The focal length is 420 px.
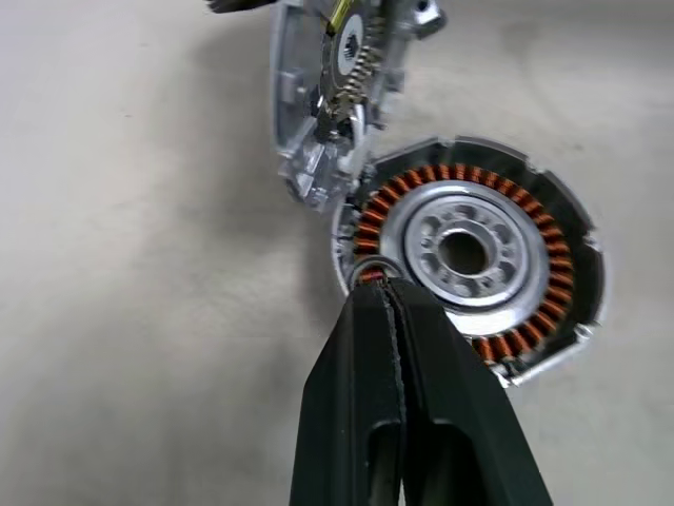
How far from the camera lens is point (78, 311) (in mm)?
157

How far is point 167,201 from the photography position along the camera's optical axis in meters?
0.178

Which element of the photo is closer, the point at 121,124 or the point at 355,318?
the point at 355,318

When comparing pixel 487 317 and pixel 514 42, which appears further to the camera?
pixel 514 42

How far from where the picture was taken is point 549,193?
0.523 ft

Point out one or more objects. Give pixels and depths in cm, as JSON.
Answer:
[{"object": "housing", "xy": [477, 256], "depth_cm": 14.6}]

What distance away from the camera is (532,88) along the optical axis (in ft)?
0.672

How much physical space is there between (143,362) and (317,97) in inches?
4.37

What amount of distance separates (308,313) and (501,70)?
158 millimetres

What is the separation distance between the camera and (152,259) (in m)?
0.167

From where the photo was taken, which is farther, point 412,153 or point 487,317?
point 412,153

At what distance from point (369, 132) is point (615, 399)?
0.406 ft

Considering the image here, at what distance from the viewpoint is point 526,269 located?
14.3 cm

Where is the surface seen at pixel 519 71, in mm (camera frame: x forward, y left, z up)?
(209, -93, 95)

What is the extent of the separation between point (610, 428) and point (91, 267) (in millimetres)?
199

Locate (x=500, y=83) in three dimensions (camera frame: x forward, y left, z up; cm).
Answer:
(20.5, -8.1, 8.6)

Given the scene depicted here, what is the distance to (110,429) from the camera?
0.462 ft

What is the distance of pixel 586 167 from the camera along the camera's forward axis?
184mm
